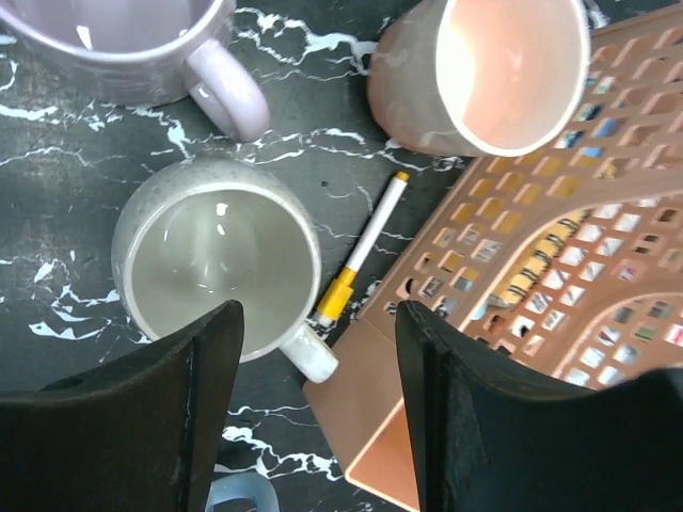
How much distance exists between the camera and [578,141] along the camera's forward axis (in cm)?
23.3

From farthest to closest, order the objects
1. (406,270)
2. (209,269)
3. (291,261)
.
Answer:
(406,270), (209,269), (291,261)

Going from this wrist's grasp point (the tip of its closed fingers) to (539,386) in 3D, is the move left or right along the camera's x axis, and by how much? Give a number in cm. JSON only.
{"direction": "right", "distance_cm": 4.1}

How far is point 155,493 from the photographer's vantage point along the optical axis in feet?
0.247

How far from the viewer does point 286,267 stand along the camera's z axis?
0.680 feet

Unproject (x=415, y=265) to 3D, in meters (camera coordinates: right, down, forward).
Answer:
(0.049, 0.003, 0.279)

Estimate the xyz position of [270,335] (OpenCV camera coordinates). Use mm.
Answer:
(-32, 34, 187)

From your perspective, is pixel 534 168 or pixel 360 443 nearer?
pixel 360 443

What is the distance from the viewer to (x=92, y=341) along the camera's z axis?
0.785ft

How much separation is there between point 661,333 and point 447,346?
0.935 ft

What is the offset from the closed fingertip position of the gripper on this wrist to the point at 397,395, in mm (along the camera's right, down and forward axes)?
(37, 54, 69)

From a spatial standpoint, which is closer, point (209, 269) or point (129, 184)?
point (129, 184)

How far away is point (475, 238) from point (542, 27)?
114 mm

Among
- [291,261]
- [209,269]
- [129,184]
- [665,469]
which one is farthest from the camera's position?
[209,269]

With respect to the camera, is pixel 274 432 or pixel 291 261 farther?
pixel 274 432

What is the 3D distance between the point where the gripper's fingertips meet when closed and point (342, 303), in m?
0.125

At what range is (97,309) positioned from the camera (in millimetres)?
237

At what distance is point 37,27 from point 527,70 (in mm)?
244

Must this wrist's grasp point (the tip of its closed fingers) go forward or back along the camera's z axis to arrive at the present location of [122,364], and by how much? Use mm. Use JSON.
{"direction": "back", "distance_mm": 64}

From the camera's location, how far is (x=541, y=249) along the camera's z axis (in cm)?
24.2

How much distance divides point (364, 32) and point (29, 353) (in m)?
0.267

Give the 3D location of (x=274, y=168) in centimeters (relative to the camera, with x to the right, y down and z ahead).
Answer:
(-4.1, -5.5, 25.3)

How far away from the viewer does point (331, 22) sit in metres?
0.245

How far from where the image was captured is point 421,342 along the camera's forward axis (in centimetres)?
11.1

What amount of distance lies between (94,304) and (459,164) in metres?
0.249

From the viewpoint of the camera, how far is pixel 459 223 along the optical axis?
0.271 m

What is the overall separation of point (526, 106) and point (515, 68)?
0.069ft
